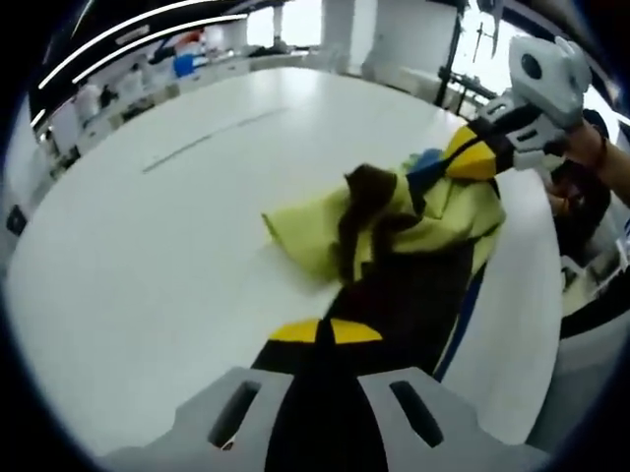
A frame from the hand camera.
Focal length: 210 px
Operator: How far is the white table located at (177, 246) from me, looking through this camera?
a) 13.1 in
b) 19.4 in
c) 8.8 in
d) 5.9 in
Robot: d
Operator: The garment located at (413, 236) and the white table located at (177, 246): distance?
a) 24.2 in
b) 7.3 in
c) 44.0 in
d) 13.3 in
Robot: b
Operator: So how much further back is pixel (242, 146) than pixel (476, 230), then?
a) 1.2 in
b) 3.0 in
c) 1.9 in
d) 4.6 in
Robot: d
Operator: Camera distance of the garment located at (413, 236)?
a) 7.9 in
b) 4.9 in
Robot: b
Operator: Give me the range from the camera to pixel (477, 250).
a) 20.0 in
b) 10.5 in
c) 37.9 in
d) 5.6 in
Robot: d
Operator: depth from camera for pixel (487, 183)
a) 13.1 in
b) 8.5 in
c) 5.6 in
Robot: c
Operator: How far back from the lens is pixel (291, 289)?
a) 3.1 in
b) 5.4 in
Robot: b
